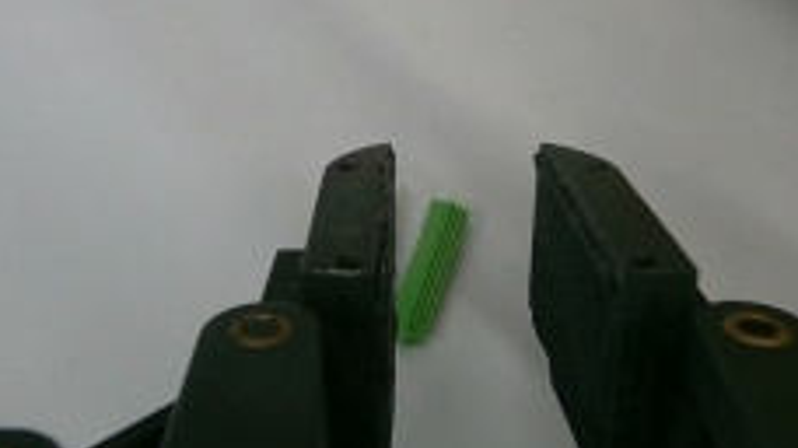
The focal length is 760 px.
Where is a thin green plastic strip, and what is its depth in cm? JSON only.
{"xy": [442, 239], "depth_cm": 13.4}
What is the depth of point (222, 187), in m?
0.140
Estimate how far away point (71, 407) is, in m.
0.129
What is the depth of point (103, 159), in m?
0.143
